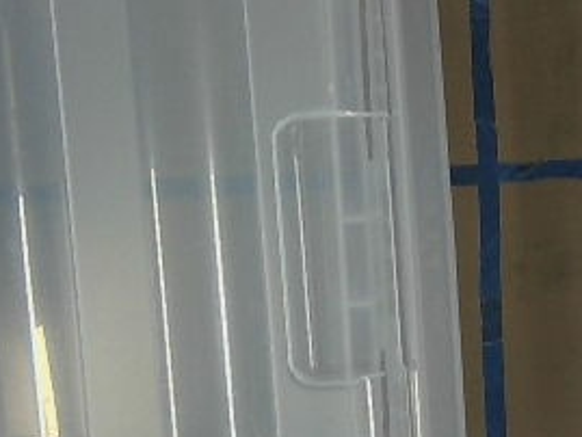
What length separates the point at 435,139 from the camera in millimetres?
303

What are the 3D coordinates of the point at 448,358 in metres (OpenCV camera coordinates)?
(0.050, 0.044, 0.319)

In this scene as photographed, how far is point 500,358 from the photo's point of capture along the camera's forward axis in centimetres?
49.3

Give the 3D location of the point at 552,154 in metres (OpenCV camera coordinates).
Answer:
(0.126, -0.031, 0.477)

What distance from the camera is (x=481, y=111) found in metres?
0.478

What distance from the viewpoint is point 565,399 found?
1.613 ft

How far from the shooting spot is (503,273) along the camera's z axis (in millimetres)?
487

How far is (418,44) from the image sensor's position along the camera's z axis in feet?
0.965

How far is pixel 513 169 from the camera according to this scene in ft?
1.574

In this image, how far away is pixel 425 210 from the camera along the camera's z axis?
0.311 metres

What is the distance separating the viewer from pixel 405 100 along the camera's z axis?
0.296m
